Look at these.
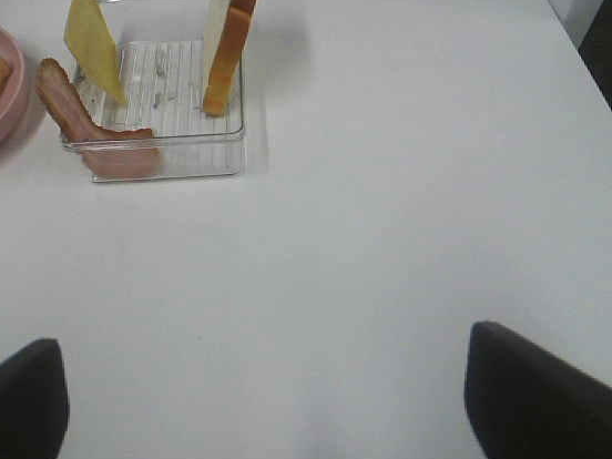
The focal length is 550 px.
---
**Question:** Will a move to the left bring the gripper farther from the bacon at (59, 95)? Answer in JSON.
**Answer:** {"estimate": false}

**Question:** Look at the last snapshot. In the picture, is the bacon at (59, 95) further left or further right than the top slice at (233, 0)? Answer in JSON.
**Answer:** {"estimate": "left"}

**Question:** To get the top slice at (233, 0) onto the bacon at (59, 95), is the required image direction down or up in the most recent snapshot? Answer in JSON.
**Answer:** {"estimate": "down"}

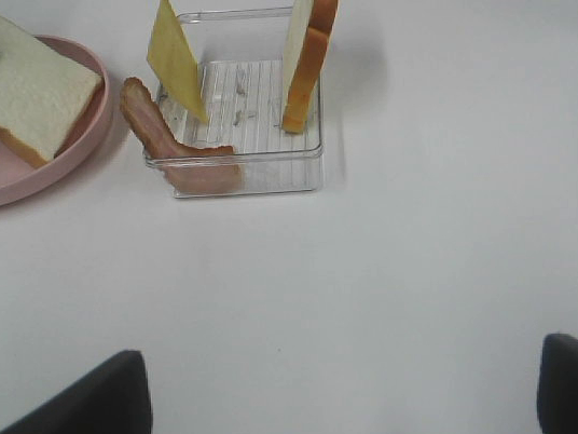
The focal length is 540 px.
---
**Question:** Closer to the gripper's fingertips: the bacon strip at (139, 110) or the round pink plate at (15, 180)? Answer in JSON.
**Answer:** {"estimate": "bacon strip"}

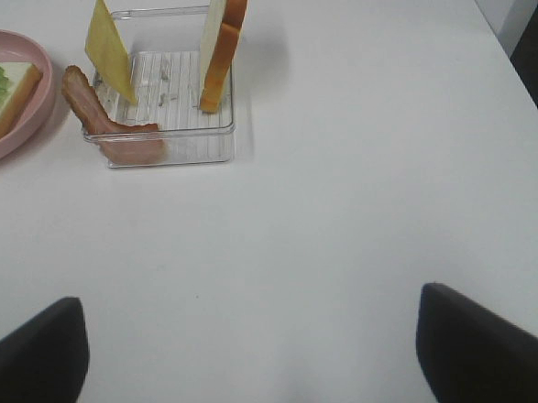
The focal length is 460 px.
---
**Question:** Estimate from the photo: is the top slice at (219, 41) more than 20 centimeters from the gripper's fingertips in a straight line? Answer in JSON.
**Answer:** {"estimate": true}

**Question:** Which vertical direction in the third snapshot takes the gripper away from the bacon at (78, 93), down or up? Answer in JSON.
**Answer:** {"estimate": "down"}

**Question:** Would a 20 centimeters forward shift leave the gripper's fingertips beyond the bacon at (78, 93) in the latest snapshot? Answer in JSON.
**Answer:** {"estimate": false}

